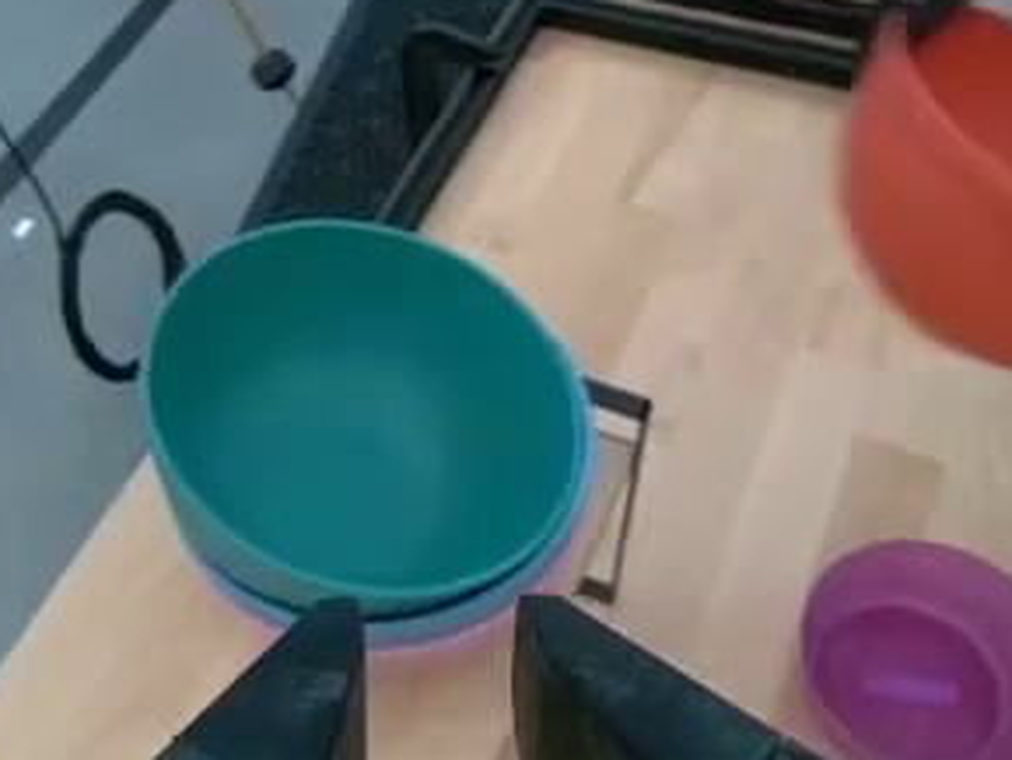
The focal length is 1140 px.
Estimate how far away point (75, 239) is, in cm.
157.1
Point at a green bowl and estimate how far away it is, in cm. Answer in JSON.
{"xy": [358, 376], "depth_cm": 42.3}
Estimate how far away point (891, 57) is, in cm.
35.8
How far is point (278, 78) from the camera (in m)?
1.598
